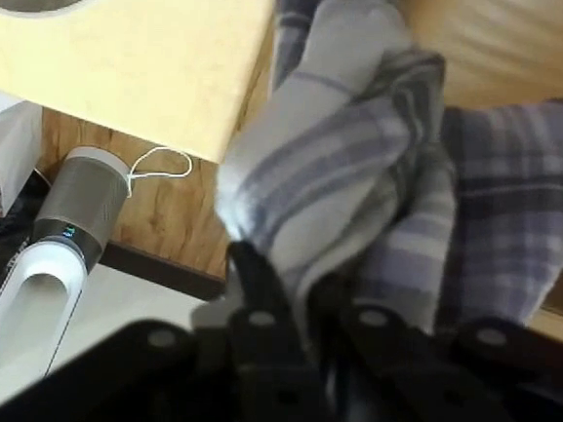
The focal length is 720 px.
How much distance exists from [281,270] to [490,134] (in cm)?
6.2

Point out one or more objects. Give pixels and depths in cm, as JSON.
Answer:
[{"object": "plaid cloth", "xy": [353, 141], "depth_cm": 15.8}, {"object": "air purifier", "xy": [79, 200], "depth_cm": 192.4}]

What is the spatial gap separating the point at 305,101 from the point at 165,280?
7.779 feet

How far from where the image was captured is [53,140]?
6.535ft

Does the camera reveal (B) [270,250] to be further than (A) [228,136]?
No

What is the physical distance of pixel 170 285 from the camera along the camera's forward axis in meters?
2.48

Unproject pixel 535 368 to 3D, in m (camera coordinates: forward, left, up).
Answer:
(0.123, -0.039, -0.025)

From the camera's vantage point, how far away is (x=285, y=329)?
126 millimetres

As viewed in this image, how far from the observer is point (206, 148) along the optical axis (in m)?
1.24

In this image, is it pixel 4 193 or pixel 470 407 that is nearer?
pixel 470 407

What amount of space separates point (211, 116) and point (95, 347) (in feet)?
3.50

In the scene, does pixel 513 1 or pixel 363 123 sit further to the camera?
pixel 513 1

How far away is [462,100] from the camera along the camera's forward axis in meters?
1.02

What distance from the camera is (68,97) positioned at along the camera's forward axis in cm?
118.3

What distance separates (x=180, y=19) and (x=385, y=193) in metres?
0.91

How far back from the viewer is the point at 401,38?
16.9 cm

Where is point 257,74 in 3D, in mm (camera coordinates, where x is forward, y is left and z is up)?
(1108, 40, 209)

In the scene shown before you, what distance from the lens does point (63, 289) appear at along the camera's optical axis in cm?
196.5
